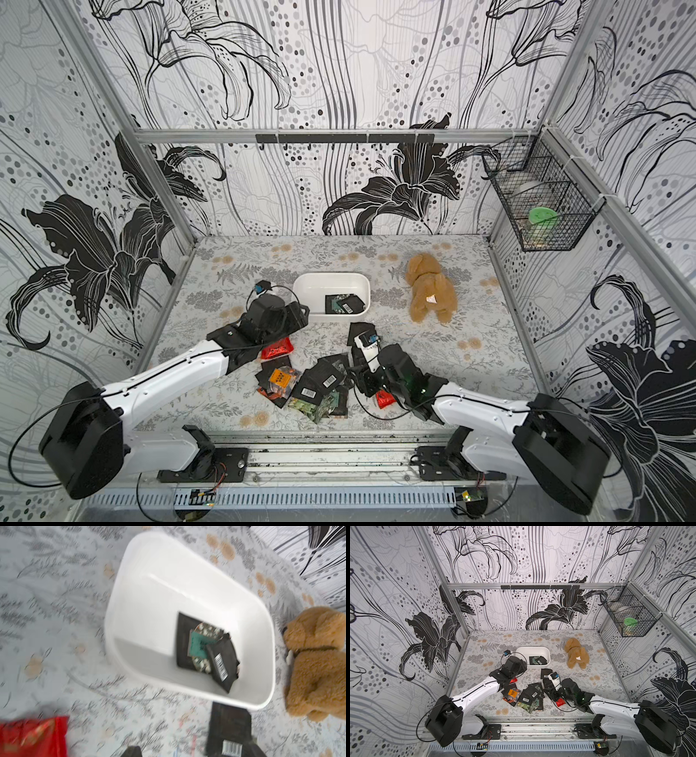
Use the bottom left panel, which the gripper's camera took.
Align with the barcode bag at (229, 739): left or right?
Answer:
That's right.
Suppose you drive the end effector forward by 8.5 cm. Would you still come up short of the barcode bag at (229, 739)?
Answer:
Yes
